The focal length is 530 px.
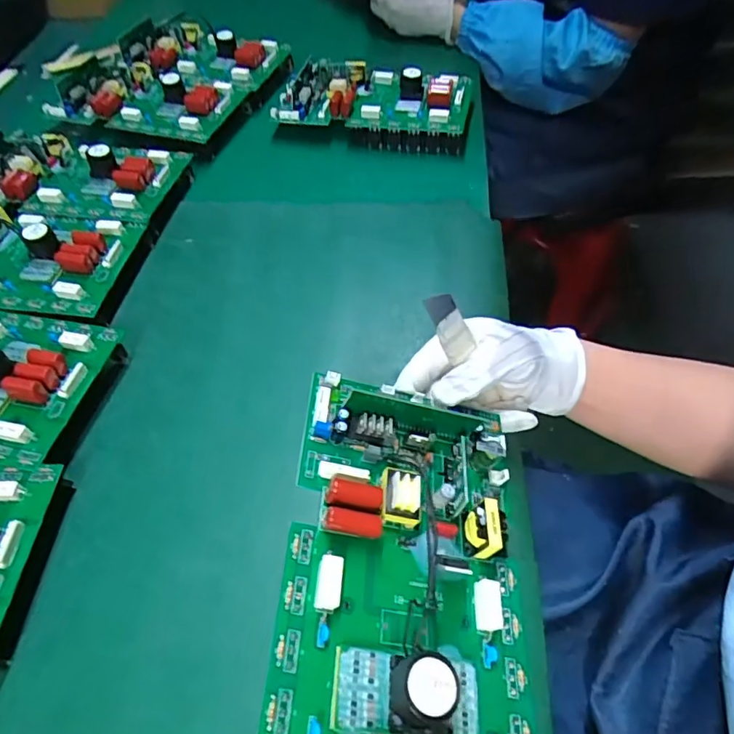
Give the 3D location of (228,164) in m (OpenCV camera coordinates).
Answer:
(-0.157, -0.230, 0.596)

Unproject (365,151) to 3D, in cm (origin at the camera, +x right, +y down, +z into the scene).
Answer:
(-0.1, -25.4, 62.0)

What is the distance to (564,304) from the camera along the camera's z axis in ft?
5.247

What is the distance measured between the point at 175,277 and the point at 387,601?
0.366 m

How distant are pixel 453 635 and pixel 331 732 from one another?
0.072 metres

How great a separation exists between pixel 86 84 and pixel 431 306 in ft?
1.900

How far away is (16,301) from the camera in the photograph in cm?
44.6

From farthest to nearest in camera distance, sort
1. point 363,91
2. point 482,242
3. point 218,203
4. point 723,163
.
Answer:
1. point 723,163
2. point 363,91
3. point 218,203
4. point 482,242

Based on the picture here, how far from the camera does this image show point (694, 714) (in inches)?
13.31

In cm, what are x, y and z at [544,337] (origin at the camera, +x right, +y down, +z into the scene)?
(12.8, -2.1, 37.8)

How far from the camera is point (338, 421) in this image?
29.3 centimetres

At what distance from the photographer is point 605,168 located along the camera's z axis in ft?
2.699

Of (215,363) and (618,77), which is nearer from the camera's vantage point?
(215,363)

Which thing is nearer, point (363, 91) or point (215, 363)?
point (215, 363)

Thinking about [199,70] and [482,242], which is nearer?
[482,242]

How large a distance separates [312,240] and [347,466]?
1.012ft

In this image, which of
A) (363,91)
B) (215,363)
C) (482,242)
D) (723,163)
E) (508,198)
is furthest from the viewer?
(723,163)

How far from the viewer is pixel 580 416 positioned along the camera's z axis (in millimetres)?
404

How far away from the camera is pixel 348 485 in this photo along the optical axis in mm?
265

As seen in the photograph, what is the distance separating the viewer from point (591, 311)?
5.348ft

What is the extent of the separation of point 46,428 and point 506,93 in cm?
71.7

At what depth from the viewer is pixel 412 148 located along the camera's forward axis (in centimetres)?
61.1

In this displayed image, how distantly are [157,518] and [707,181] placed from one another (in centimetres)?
172.1
